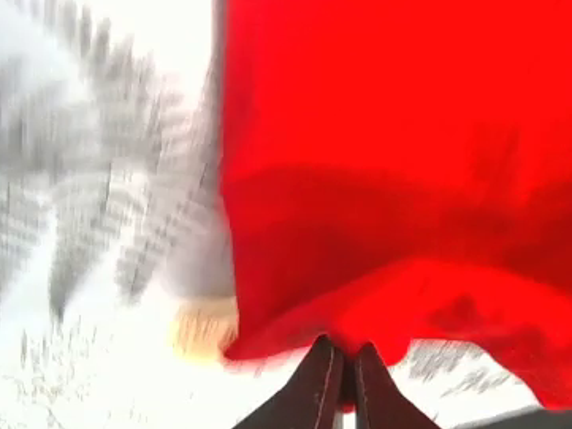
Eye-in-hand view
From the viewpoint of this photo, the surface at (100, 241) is 18 centimeters away.
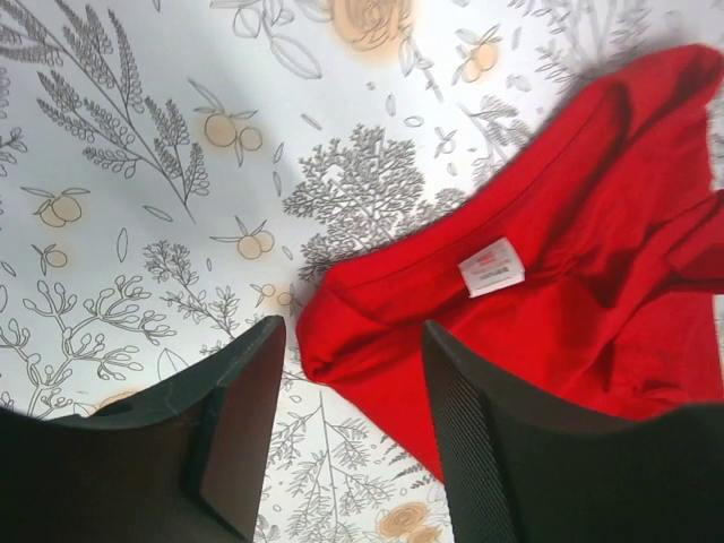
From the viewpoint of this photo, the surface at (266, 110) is 16 centimeters away.
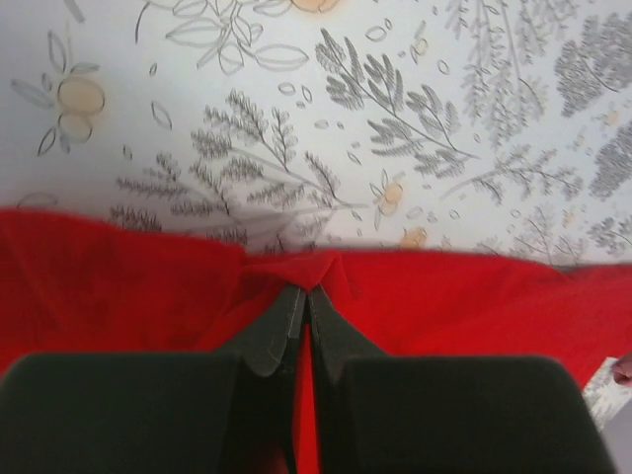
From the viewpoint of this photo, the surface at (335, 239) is 19 centimeters away.
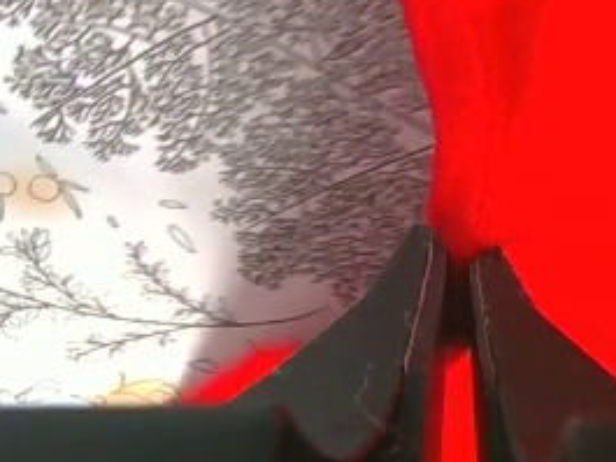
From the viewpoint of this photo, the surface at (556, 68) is 19 centimeters away.
